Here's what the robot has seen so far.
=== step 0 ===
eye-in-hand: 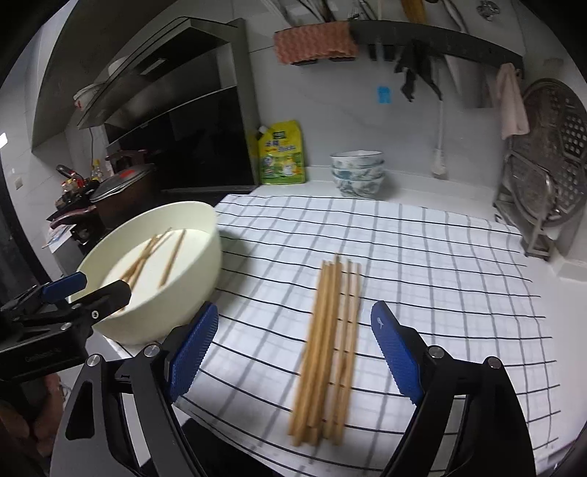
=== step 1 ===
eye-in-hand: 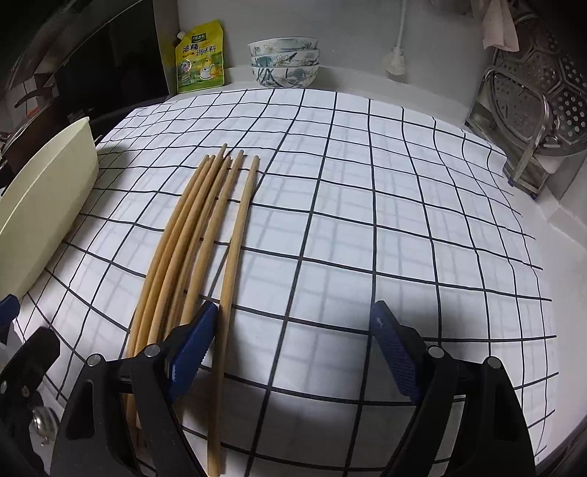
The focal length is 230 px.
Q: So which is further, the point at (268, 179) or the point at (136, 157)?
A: Of the pair the point at (268, 179) and the point at (136, 157), the one farther out is the point at (136, 157).
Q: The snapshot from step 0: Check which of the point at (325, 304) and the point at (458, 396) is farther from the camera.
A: In terms of distance to the camera, between the point at (325, 304) and the point at (458, 396) the larger belongs to the point at (325, 304).
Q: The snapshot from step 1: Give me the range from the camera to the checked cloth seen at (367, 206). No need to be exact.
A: The range from the camera to the checked cloth seen at (367, 206) is 17 cm.
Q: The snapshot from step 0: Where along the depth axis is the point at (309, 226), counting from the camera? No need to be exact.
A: The distance from the camera to the point at (309, 226) is 41 cm.
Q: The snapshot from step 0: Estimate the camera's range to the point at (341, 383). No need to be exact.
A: The point at (341, 383) is at a depth of 19 cm.
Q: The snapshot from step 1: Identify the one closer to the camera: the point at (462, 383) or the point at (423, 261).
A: Of the point at (462, 383) and the point at (423, 261), the lower depth value goes to the point at (462, 383).
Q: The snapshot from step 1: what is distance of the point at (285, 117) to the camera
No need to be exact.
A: The point at (285, 117) lies at roughly 25 cm from the camera.
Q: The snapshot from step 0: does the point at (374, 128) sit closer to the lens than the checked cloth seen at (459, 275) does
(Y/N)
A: N
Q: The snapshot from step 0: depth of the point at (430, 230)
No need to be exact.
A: The range from the camera to the point at (430, 230) is 36 cm.
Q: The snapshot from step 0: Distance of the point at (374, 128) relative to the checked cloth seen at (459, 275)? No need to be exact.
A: The real-world distance between the checked cloth seen at (459, 275) and the point at (374, 128) is approximately 39 cm.
